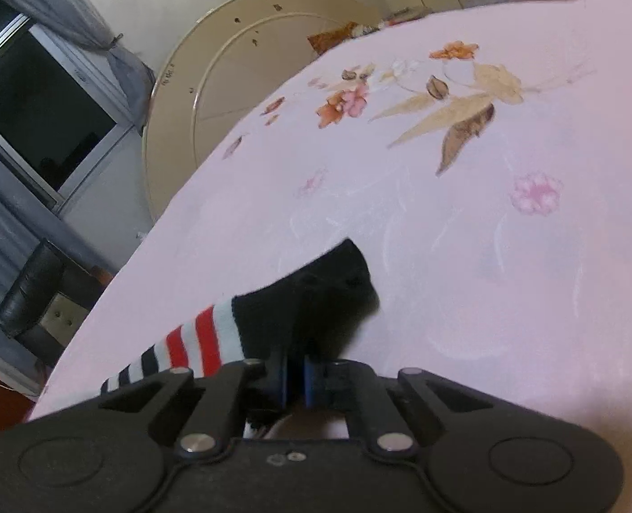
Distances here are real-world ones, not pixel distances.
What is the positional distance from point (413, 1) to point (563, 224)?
2.60 meters

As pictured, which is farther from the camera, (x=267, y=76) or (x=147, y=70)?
(x=267, y=76)

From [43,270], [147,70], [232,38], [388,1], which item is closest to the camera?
[43,270]

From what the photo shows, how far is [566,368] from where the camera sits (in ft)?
0.20

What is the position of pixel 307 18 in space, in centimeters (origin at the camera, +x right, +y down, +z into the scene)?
(-3.0, -140.5, 160.5)

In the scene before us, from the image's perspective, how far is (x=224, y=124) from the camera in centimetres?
154.0

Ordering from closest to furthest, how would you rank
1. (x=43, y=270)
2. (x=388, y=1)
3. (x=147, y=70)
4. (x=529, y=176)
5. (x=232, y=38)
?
(x=529, y=176), (x=43, y=270), (x=147, y=70), (x=232, y=38), (x=388, y=1)

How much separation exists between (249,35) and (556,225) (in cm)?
184.9

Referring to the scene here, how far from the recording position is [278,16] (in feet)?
4.94

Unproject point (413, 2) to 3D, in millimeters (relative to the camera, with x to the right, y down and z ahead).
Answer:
(724, -1840, 1822)

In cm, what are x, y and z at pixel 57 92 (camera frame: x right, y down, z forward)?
(-122.8, -81.9, 110.4)

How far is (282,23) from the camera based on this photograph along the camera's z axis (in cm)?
153.4

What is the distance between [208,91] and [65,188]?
2.759 feet

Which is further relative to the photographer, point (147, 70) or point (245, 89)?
point (245, 89)

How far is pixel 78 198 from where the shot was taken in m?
1.27

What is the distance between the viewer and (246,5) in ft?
4.58

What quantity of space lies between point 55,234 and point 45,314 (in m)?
0.34

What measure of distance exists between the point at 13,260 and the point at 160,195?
788 mm

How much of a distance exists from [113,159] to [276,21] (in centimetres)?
113.4

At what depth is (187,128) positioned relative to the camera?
1443 millimetres

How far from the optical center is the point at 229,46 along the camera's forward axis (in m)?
1.42

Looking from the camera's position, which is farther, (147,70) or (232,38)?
(232,38)

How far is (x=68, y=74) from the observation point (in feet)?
3.64
